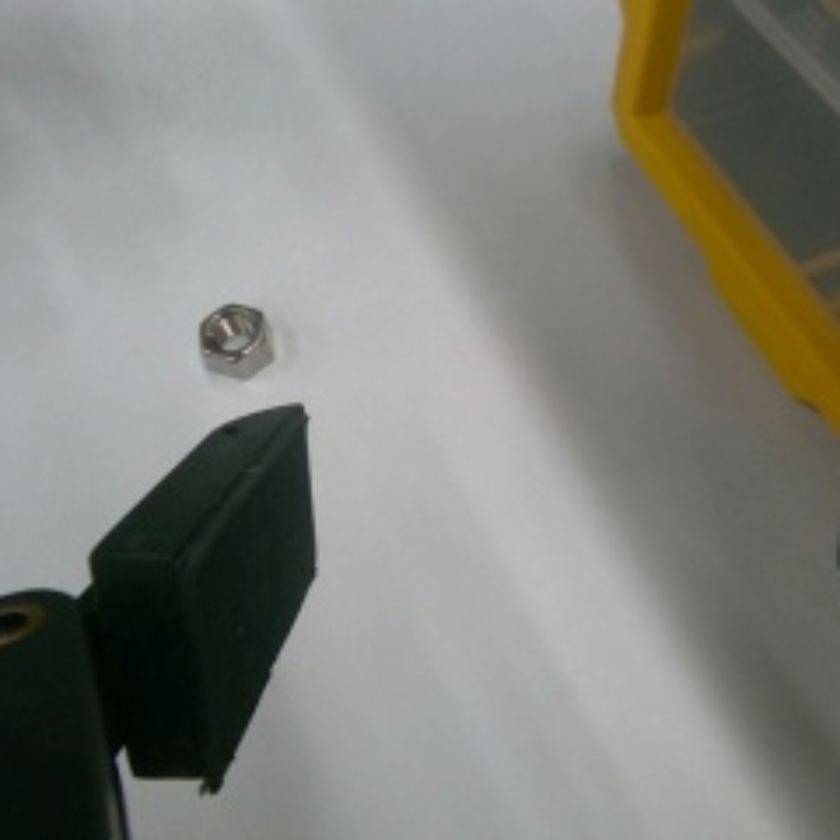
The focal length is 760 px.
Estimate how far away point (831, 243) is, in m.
0.217
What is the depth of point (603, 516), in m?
0.229
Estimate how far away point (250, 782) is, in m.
0.196
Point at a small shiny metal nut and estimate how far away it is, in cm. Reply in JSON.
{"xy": [236, 341], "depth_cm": 25.1}
